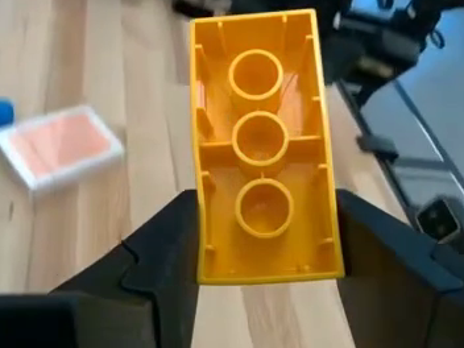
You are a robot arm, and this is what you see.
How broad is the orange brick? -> about 32 mm
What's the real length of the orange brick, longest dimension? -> about 65 mm
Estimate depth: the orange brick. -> about 107 mm
